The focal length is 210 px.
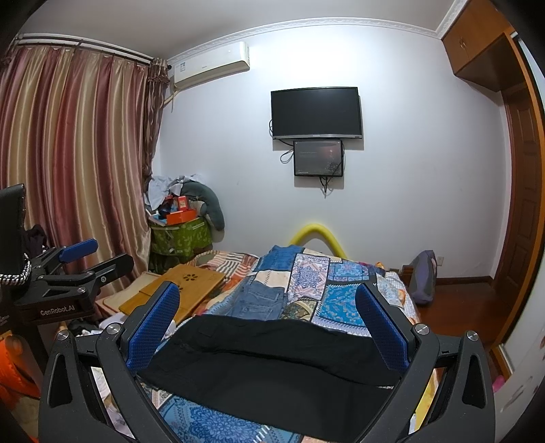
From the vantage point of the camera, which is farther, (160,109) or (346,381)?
(160,109)

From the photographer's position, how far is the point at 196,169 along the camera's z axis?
79.35 inches

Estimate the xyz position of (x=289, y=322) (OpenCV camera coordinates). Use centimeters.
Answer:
(6.6, 28.4, 57.2)

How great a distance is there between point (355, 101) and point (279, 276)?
55.84 inches

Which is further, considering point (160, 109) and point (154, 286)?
point (160, 109)

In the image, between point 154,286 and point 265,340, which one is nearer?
point 265,340

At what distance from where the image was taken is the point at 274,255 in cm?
110.8

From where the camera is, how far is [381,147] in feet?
4.684

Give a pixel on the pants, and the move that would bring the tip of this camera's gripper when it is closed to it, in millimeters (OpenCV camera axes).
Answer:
(273, 368), offset (13, 282, 266)

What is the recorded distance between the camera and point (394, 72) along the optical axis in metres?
1.171

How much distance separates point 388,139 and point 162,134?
232.3 centimetres

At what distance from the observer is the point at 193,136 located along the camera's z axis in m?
1.936

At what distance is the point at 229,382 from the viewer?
345 millimetres

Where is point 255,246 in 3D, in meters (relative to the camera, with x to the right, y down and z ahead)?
(-0.105, 0.197, 2.025)

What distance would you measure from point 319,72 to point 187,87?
1408mm

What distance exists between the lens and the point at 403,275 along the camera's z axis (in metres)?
1.031

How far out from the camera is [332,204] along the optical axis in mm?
1693

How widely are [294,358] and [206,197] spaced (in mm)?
1675
